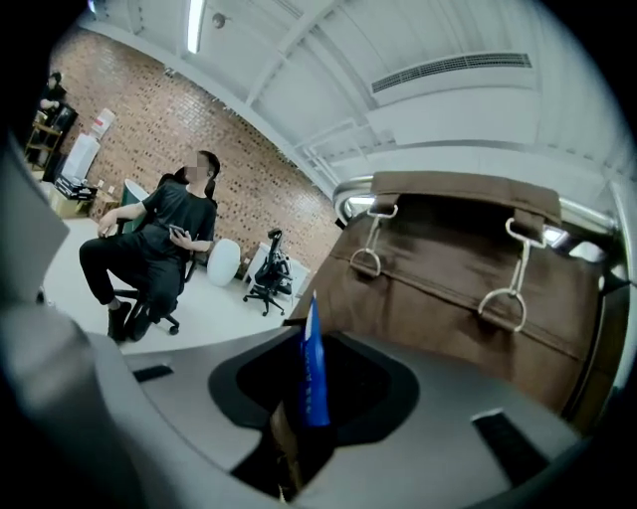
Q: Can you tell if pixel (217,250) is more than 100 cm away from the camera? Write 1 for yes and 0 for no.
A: 1
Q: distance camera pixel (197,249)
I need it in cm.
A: 84.8 cm
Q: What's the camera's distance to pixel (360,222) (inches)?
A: 6.5 in
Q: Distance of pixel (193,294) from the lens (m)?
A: 1.435 m
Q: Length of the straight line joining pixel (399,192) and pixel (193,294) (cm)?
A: 207.8 cm
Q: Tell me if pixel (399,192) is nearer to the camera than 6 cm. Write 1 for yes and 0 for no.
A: 0
